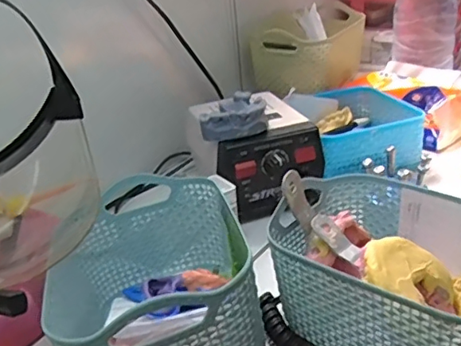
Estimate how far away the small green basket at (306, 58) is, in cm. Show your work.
Edge pixels: (250, 47), (362, 47)
True size ~ 15.1 cm
Size in the image = 362 - 250 = 112 px
Focal length ~ 550 px
Distance = focal length * true size / size in the image = 550 * 15.1 / 112 = 74.2 cm
